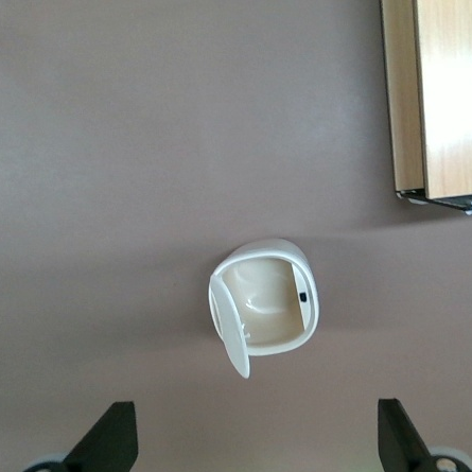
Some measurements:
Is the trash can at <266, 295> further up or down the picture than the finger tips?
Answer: up
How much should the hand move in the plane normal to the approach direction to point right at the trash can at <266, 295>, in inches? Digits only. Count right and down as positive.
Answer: (-0.8, 2.0)
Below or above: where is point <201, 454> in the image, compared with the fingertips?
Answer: below
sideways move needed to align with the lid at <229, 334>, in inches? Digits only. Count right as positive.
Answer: -2.5
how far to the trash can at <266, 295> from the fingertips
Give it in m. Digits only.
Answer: 0.395
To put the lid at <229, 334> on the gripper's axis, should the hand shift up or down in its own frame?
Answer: down
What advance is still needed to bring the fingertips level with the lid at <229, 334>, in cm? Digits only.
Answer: 34.1
